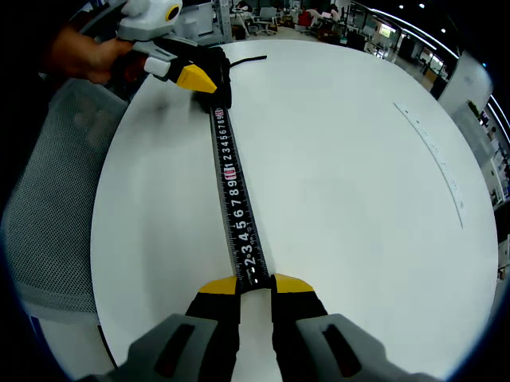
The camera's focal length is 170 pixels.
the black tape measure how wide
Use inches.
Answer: 0.9
